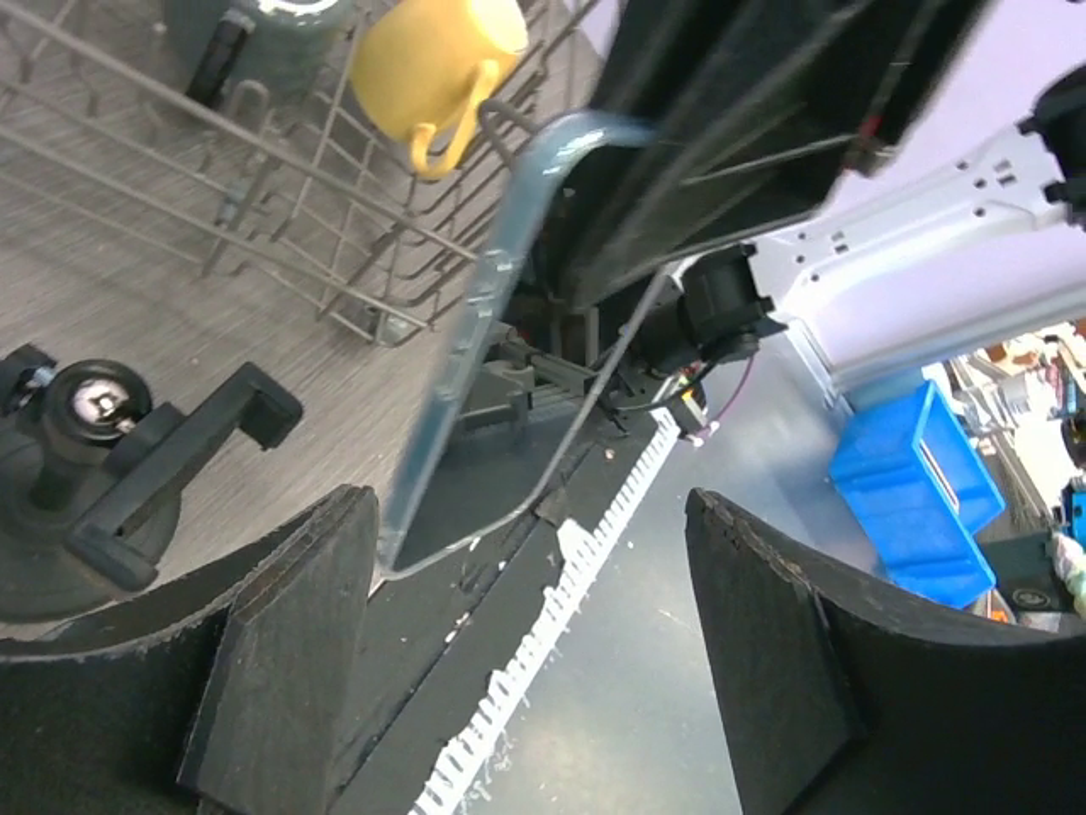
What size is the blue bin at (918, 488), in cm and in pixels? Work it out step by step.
Actual span: about 25.0 cm
Edges: (870, 410), (981, 595)
Span in pixels = sqrt((981 - 870)^2 + (595 - 410)^2) = 216 px
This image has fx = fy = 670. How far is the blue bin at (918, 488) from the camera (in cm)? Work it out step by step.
Depth = focal length * actual span / span in pixels = 670 * 25.0 / 216 = 77.5 cm
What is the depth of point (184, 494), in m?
0.358
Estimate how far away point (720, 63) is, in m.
0.135
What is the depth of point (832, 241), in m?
0.479
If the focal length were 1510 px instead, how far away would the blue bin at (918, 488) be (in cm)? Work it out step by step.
Depth = focal length * actual span / span in pixels = 1510 * 25.0 / 216 = 174.8 cm
